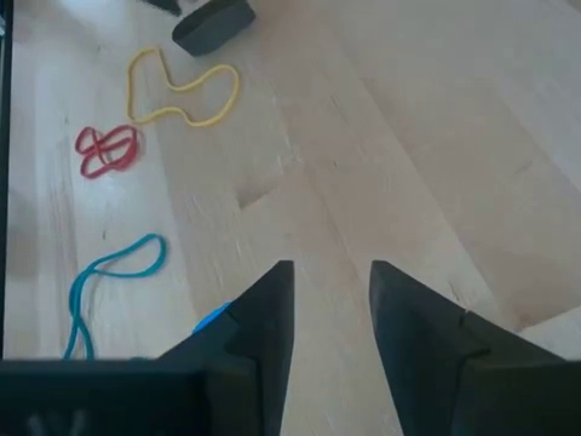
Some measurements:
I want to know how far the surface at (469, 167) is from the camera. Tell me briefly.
Measured from the camera, the surface at (469, 167) is 6.7 in away.
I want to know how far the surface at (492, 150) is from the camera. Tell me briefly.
Measured from the camera, the surface at (492, 150) is 6.6 in away.
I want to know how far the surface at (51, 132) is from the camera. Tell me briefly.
Measured from the camera, the surface at (51, 132) is 14.5 in away.
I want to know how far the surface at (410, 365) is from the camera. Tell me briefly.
Measured from the camera, the surface at (410, 365) is 3.2 in away.
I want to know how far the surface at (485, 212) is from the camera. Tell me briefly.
Measured from the camera, the surface at (485, 212) is 6.4 in away.
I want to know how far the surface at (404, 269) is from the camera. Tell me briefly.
Measured from the camera, the surface at (404, 269) is 6.7 in away.
